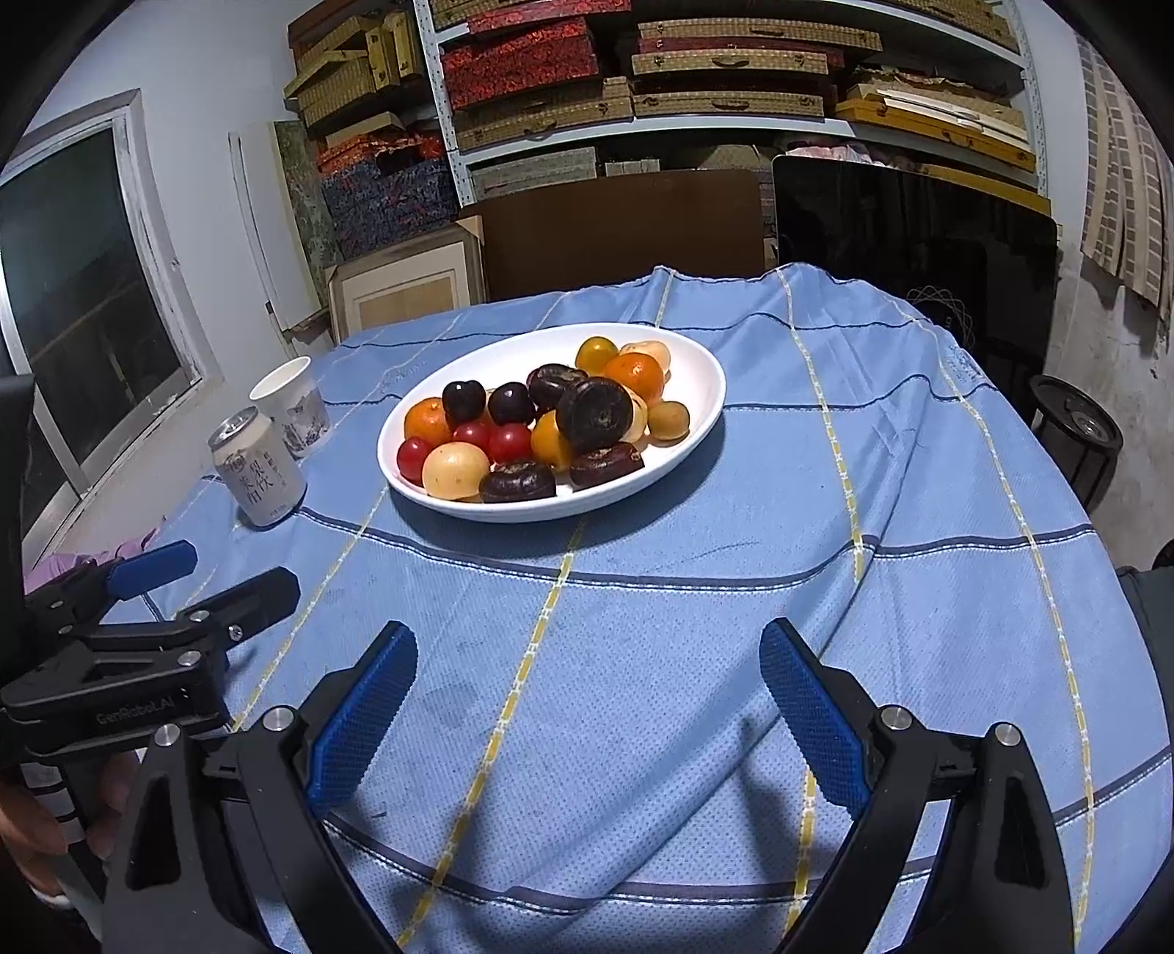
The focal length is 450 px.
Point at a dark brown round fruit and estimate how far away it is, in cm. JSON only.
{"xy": [593, 415], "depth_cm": 24.4}
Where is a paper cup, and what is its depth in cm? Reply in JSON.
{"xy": [287, 392], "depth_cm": 34.3}
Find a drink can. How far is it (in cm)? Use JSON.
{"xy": [250, 455], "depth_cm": 27.9}
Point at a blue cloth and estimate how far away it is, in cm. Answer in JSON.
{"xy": [637, 813], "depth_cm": 14.0}
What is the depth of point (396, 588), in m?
0.246
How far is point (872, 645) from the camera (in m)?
0.171
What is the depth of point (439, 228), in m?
1.206
